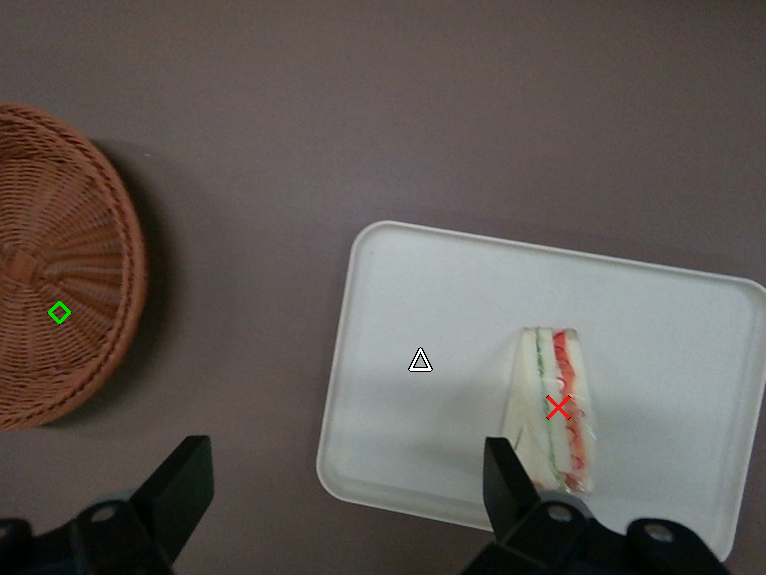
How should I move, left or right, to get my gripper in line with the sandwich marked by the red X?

Going by the photo, right.

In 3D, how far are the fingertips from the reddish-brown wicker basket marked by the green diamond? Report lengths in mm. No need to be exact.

419 mm away.

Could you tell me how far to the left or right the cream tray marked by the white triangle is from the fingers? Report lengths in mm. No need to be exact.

Probably 46 mm to the right.

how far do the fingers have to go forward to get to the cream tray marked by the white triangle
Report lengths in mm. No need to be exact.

265 mm.

